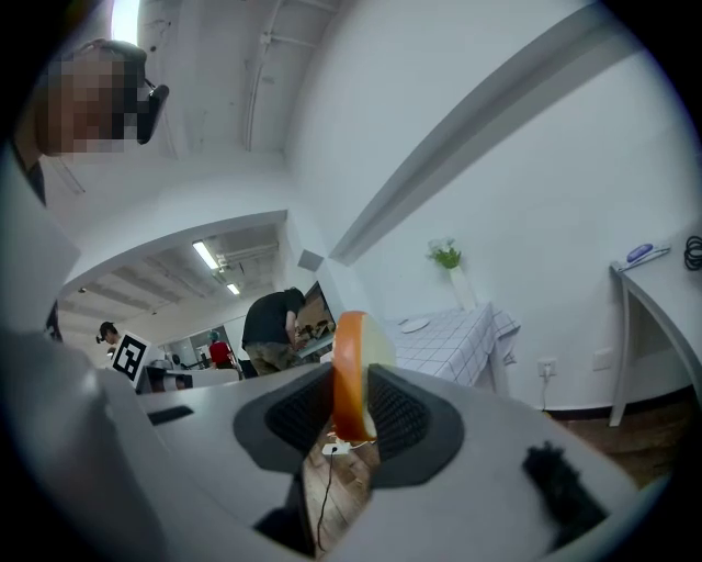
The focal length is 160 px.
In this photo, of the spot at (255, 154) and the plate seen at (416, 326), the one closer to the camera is the plate seen at (416, 326).
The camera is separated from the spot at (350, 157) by 877 mm.
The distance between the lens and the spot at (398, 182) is 777 mm.
